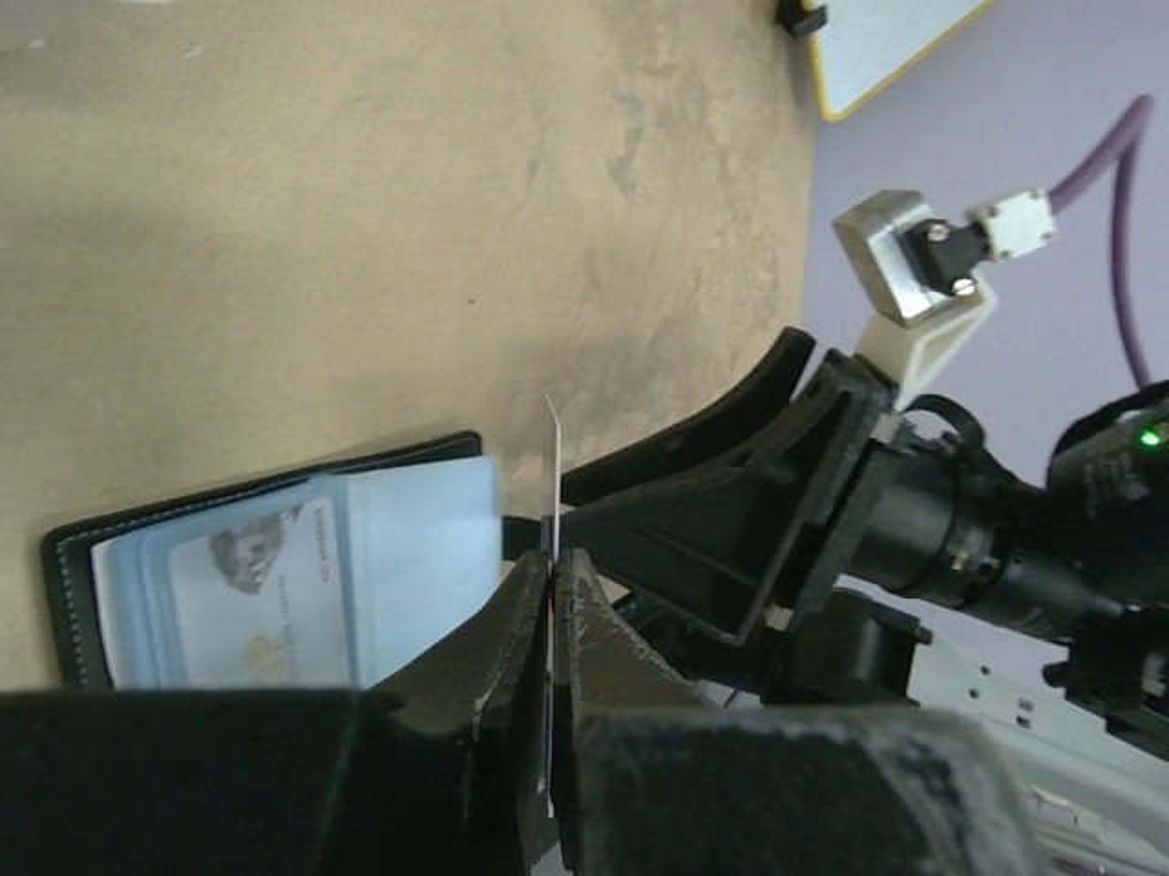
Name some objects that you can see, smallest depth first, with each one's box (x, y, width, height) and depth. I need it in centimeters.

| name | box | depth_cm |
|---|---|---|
| black leather wallet | [40, 431, 442, 259] | 17.1 |
| white board | [809, 0, 185, 120] | 56.7 |

